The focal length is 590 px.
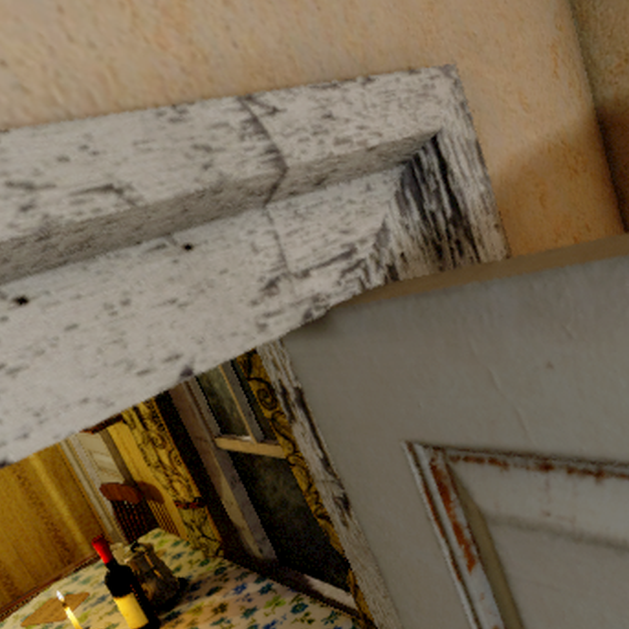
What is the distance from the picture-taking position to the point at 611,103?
887 millimetres

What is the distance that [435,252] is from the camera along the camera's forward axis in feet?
2.20

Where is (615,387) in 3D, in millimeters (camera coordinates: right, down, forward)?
(197, 48, 353)

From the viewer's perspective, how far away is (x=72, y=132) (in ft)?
1.39

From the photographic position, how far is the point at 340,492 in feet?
2.51

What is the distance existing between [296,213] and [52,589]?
3.57 m

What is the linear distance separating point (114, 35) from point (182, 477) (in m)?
2.64

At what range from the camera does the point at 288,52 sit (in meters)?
0.59

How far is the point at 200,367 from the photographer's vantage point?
506 mm

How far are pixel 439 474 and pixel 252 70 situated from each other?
42cm

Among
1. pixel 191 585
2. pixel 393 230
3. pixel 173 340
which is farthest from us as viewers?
pixel 191 585

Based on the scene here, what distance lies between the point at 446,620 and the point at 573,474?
0.30 m

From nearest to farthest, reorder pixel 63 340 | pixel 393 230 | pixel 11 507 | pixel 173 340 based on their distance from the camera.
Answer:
pixel 63 340
pixel 173 340
pixel 393 230
pixel 11 507

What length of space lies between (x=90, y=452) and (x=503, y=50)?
16.9 ft

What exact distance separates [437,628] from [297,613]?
1.78m

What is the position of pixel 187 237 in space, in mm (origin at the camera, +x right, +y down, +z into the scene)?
(-98, -61, 514)

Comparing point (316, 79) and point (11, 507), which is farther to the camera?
point (11, 507)

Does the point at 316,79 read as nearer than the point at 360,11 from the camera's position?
Yes

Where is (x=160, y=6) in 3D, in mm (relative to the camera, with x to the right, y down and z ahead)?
(-117, -247, 530)

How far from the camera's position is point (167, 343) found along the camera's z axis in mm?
494

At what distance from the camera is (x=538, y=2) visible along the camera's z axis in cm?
84

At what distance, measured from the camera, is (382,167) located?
2.06ft

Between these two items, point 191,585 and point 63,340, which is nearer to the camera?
point 63,340
